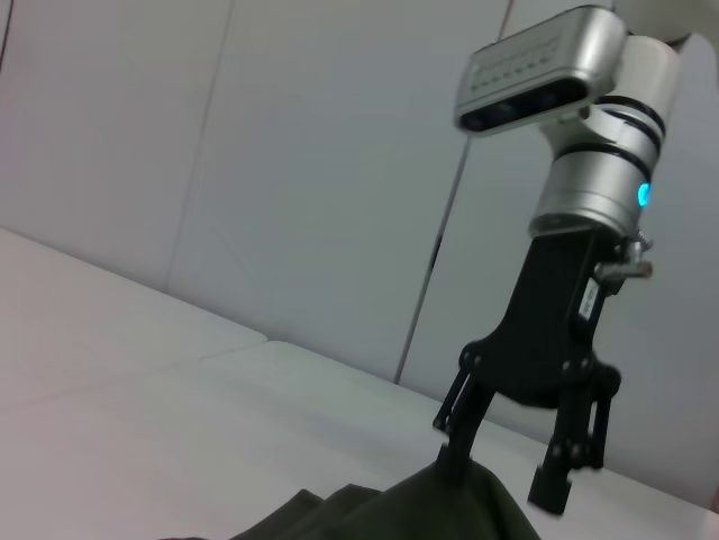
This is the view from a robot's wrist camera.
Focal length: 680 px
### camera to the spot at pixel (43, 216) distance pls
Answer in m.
It's roughly 1.020 meters from the lens.

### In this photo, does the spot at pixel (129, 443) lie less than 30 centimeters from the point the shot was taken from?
No.

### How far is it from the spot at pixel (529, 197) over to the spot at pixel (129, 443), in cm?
Somewhere around 48.1 centimeters.

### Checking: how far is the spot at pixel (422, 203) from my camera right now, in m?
Close to 0.798 meters.

